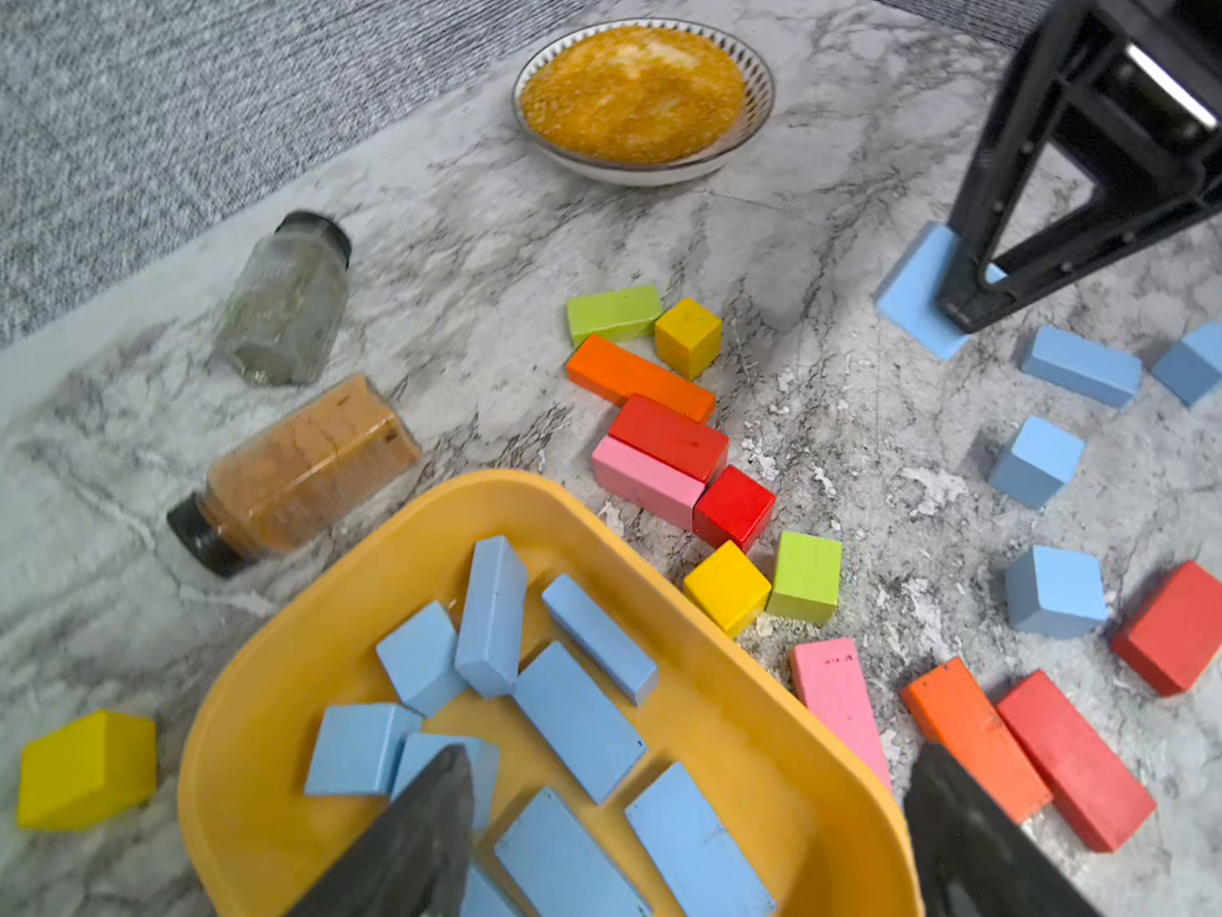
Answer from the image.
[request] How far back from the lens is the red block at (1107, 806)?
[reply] approximately 23.6cm
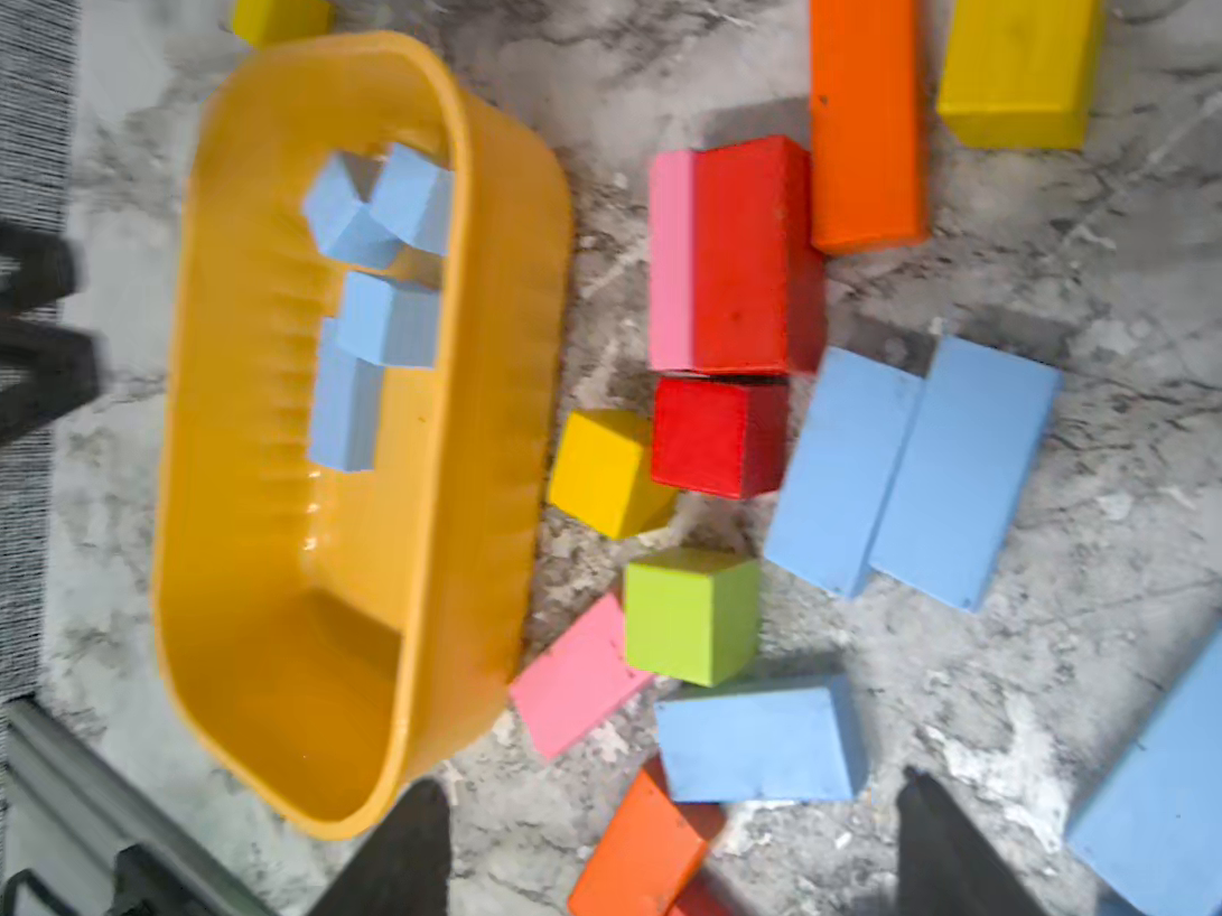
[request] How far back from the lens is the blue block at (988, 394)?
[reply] approximately 18.7cm
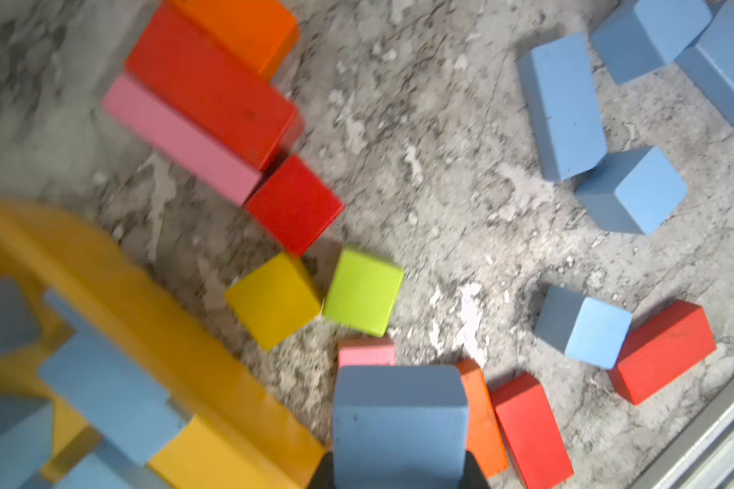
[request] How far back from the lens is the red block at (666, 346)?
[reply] approximately 20.4cm
